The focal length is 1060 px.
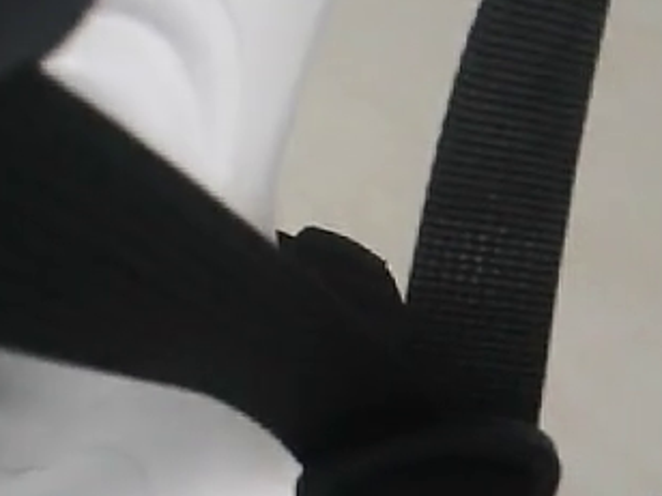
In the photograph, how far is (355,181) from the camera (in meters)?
0.49

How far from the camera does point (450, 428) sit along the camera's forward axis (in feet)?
0.42

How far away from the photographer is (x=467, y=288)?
129 mm

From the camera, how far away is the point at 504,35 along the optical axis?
0.12 meters

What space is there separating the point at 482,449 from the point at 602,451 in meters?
0.25

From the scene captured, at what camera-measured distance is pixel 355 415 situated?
0.12 m

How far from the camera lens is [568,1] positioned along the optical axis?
126 millimetres

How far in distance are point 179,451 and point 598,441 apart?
0.21 m

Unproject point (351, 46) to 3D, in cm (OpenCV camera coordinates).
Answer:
(1.2, -11.2, 59.3)

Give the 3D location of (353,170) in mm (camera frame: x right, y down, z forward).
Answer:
(11, -36, 502)

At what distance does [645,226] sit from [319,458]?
0.35 meters

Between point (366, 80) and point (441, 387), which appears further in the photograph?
point (366, 80)

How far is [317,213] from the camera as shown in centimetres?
47.8

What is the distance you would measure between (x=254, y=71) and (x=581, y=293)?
0.31 metres

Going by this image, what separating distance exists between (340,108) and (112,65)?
0.43 metres

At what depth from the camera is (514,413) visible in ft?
0.44

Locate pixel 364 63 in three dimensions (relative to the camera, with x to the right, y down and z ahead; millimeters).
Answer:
(18, -100, 577)

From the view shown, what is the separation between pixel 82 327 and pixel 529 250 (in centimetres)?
6.1

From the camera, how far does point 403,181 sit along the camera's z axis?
49.1cm
